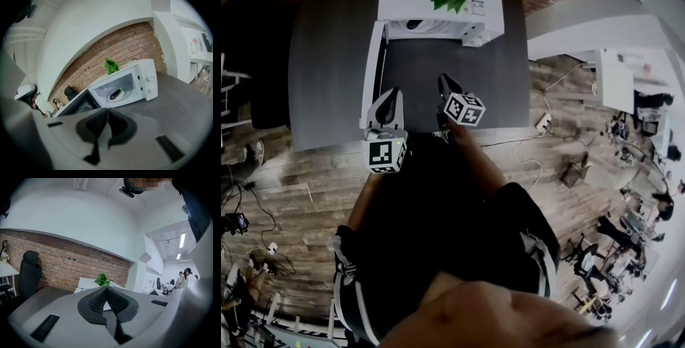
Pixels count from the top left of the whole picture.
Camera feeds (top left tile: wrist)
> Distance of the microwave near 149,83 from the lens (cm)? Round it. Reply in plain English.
The depth is 22 centimetres.
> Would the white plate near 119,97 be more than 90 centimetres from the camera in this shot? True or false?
False.
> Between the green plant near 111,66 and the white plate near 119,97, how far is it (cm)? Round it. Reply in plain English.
roughly 25 centimetres
